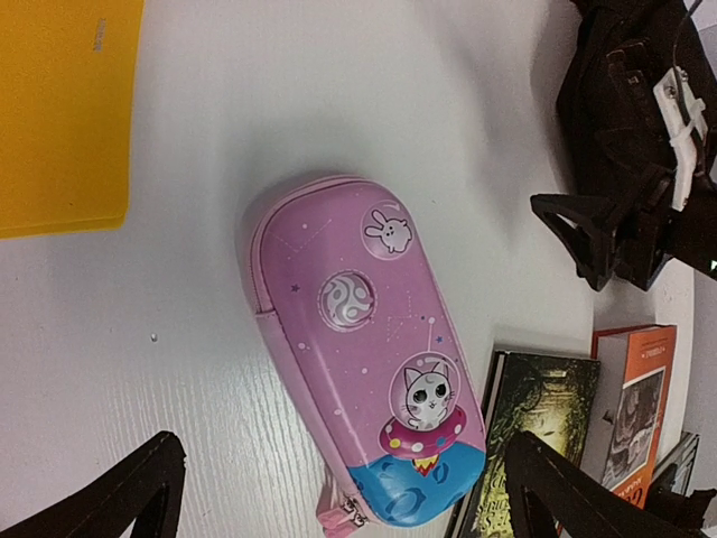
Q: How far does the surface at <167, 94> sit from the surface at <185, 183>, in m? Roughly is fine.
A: 0.06
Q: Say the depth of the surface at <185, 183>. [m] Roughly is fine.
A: 0.20
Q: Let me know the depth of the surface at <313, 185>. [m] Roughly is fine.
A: 0.20
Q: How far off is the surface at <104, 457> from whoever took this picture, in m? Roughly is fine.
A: 0.17
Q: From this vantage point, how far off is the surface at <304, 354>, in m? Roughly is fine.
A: 0.19
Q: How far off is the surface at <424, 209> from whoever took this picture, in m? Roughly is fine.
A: 0.26
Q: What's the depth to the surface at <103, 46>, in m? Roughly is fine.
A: 0.18
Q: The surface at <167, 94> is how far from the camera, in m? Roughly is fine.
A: 0.20
